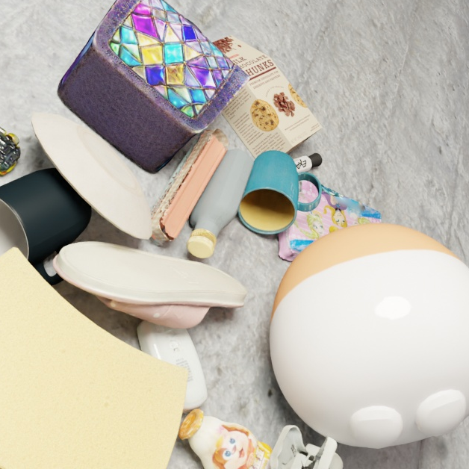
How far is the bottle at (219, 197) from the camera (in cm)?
89.5
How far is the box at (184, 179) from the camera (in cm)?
88.0
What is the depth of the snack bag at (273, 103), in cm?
105.6
